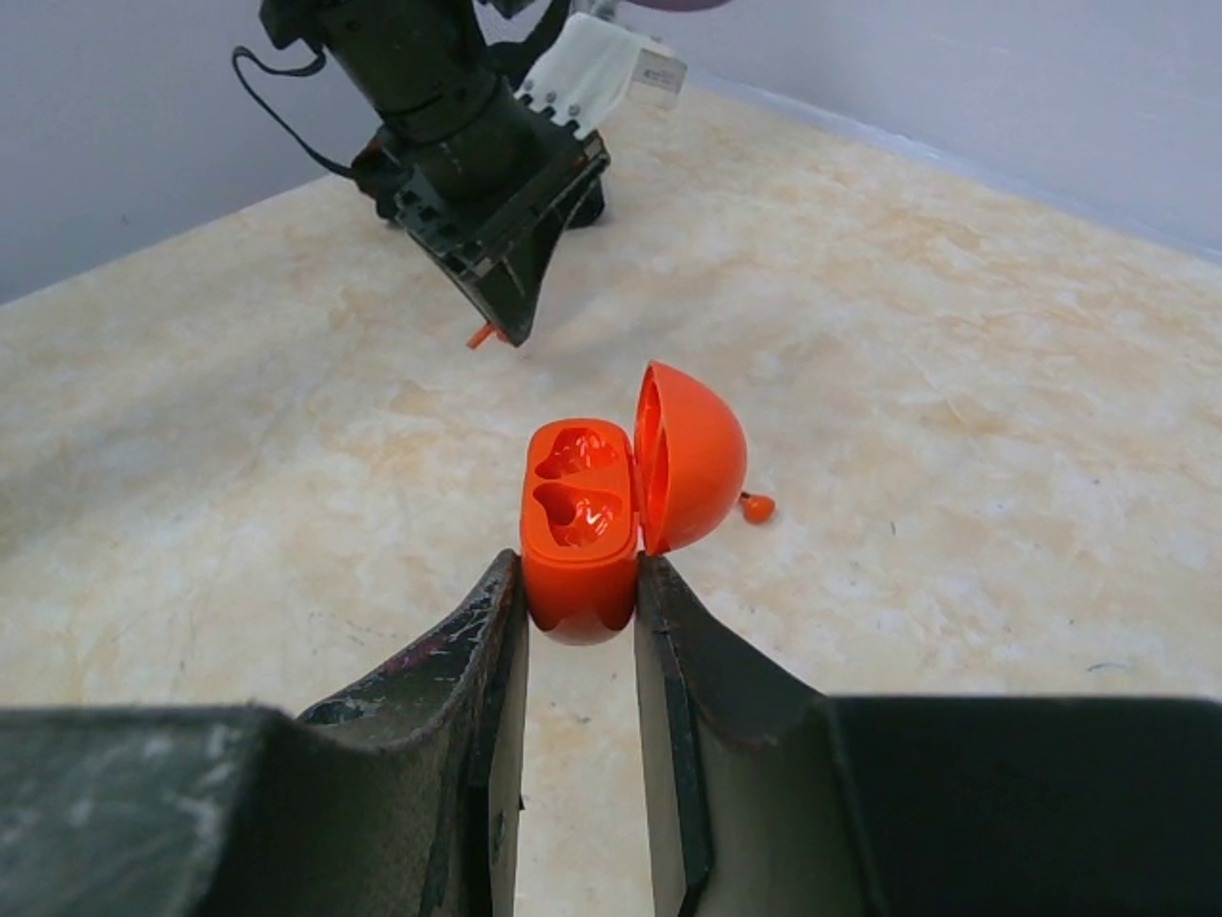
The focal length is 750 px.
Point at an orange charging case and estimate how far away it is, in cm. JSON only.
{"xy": [600, 488], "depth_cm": 13.4}
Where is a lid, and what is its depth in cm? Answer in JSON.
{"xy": [690, 444], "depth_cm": 12.2}
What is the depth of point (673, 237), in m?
0.556
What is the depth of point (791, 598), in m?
0.339
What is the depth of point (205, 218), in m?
0.680
